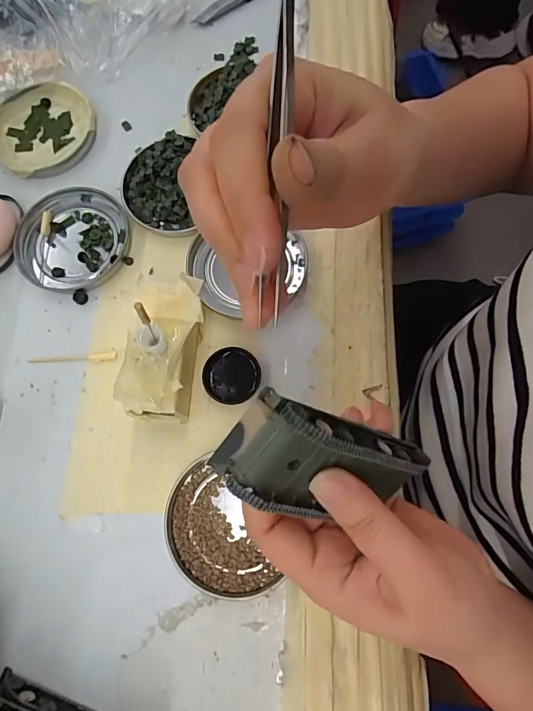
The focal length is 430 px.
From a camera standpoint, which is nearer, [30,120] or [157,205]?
[157,205]

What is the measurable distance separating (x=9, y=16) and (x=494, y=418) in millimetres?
460

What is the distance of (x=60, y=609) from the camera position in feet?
0.810

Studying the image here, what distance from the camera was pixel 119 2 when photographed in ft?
1.120

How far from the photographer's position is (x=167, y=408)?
241 mm

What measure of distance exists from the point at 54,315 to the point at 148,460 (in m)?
0.121

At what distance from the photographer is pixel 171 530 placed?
0.249m

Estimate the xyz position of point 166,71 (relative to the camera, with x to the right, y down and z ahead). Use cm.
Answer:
(-8.1, -23.1, 35.0)

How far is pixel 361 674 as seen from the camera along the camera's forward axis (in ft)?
0.729

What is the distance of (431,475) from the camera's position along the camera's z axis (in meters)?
0.330

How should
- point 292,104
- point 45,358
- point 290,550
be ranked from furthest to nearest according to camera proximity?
point 45,358 > point 290,550 > point 292,104

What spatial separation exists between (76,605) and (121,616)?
0.028 meters

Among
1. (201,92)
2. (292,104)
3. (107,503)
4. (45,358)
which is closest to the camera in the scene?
(292,104)

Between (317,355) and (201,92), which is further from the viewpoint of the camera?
(201,92)

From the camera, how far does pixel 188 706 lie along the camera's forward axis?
229 millimetres

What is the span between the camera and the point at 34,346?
0.951 ft

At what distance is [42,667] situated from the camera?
0.782ft

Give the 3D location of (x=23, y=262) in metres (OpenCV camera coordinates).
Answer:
(-0.167, -0.064, 0.296)

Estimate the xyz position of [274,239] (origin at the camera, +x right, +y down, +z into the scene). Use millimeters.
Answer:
(2, -36, 132)

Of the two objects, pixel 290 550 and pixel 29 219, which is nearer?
pixel 290 550

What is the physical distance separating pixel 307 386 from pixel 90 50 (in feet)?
1.050

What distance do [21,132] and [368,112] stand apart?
30.3cm

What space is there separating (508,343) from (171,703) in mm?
271
